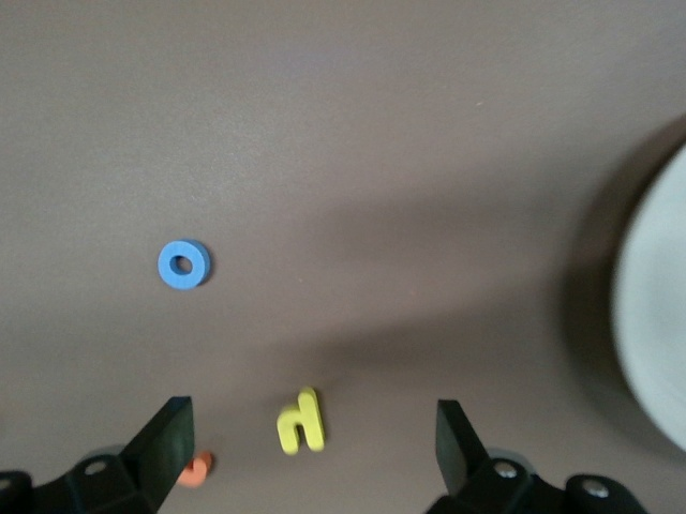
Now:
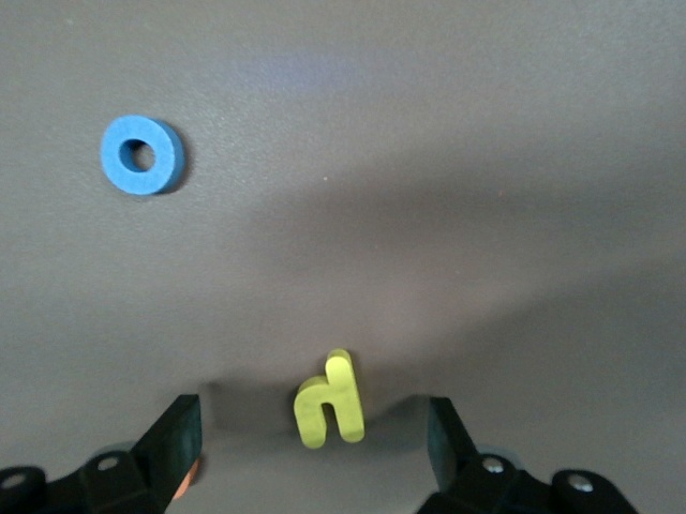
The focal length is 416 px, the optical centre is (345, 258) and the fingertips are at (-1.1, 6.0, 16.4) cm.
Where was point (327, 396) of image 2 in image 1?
[298, 419]
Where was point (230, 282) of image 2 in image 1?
[237, 342]
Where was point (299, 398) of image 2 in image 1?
[280, 420]
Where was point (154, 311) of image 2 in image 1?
[186, 361]
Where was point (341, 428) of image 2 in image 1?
[308, 442]
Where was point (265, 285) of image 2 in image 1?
[259, 343]
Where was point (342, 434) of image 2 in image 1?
[309, 445]
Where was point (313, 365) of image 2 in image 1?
[290, 397]
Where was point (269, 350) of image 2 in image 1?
[261, 386]
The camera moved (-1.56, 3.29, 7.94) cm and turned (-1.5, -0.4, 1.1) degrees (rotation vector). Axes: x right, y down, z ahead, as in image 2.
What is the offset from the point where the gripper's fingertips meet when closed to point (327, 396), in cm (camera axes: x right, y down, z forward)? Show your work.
In image 1: (298, 419)
Lens distortion: small
With the camera's turn undone = (298, 419) rotated by (1.5, 0.4, -1.1) degrees = (304, 407)
Disparity in x = 304 - 327 = -23 px
Pixels from centre = 304 - 345 = -41 px
Depth = (focal length · move right - pixels from centre · move ahead) / disparity = (416 · (-1.56) - (-41) · 7.94) / (-23) = (-648.96 - (-325.54)) / (-23) = -323.42 / (-23) = 14.1 cm
Right of the camera = (x - centre x) · depth / focal length = (327 - 345) · 14.1 / 416 = -0.6 cm
Down from the camera = (y - centre y) · depth / focal length = (396 - 258) · 14.1 / 416 = 4.7 cm
From the fingertips = (right, down, depth) - fingertips = (-0.6, 4.7, 14.1) - (-1.1, 6.0, 16.4) = (0.5, -1.3, -2.3) cm
Between the fingers? maybe
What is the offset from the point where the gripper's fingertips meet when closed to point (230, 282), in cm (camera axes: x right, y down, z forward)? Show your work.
In image 1: (237, 342)
Lens distortion: small
With the camera's turn undone = (237, 342) rotated by (1.5, 0.4, -1.1) degrees = (242, 333)
Disparity in y = 333 - 282 = 51 px
Pixels from centre = 333 - 258 = 75 px
Depth = (focal length · move down - pixels from centre · move ahead) / disparity = (416 · 3.29 - 75 · 7.94) / 51 = (1368.64 - 595.5) / 51 = 773.14 / 51 = 15.2 cm
Right of the camera = (x - centre x) · depth / focal length = (230 - 345) · 15.2 / 416 = -4.2 cm
Down from the camera = (y - centre y) · depth / focal length = (282 - 258) · 15.2 / 416 = 0.9 cm
From the fingertips = (right, down, depth) - fingertips = (-4.2, 0.9, 15.2) - (-1.1, 6.0, 16.4) = (-3.1, -5.1, -1.2) cm
Between the fingers? no
